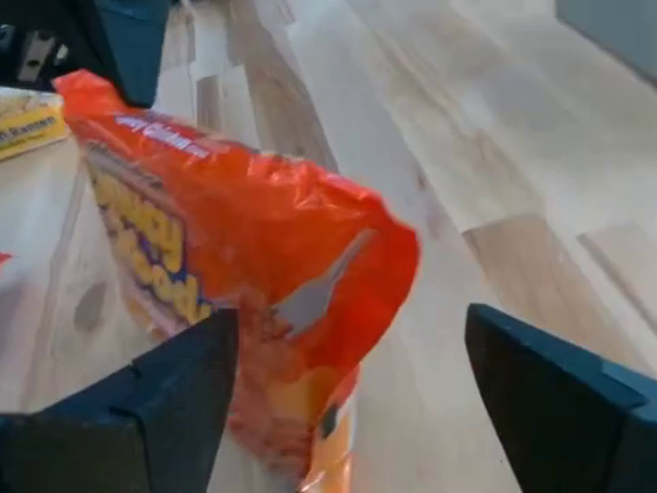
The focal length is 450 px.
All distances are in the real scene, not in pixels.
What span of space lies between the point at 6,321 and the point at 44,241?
6.1 centimetres

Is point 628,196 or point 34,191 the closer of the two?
point 628,196

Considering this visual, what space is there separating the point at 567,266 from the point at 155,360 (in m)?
0.180

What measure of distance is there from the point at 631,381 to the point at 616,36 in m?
0.279

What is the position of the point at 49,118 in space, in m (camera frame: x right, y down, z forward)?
(-0.230, -0.106, 0.355)

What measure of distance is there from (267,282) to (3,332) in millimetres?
220

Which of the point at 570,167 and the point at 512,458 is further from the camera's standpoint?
the point at 570,167

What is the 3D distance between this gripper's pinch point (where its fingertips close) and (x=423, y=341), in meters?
0.087

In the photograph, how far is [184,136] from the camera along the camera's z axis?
126 millimetres

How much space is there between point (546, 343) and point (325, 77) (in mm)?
299

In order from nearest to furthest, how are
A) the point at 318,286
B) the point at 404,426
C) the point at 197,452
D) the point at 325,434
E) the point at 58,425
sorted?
the point at 58,425 < the point at 197,452 < the point at 318,286 < the point at 325,434 < the point at 404,426

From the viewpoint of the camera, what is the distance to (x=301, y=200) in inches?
4.01

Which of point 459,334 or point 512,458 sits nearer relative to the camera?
point 512,458

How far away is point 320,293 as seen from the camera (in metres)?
0.104

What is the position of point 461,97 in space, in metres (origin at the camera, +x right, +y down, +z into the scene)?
(0.085, -0.095, 0.286)

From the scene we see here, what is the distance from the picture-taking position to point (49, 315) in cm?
24.2

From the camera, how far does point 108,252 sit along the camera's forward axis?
265 mm

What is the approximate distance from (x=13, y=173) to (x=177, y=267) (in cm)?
31.1

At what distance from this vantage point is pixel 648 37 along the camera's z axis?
24.7 centimetres

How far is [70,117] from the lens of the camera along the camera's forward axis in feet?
0.476

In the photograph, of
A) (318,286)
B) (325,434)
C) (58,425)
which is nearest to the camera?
(58,425)

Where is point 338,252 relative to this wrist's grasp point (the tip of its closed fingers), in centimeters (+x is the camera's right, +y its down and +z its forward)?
(-0.4, -1.7, -0.9)

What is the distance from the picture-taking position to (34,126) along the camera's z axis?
1.169 ft

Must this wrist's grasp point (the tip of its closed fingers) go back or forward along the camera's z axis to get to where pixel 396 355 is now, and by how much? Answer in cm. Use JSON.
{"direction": "forward", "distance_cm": 7.6}

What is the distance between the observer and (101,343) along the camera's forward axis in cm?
22.2

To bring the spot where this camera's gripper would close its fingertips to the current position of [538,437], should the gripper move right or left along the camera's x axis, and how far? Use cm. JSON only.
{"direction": "right", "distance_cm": 3.0}

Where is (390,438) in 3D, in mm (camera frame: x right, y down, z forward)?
(23, 71, 165)
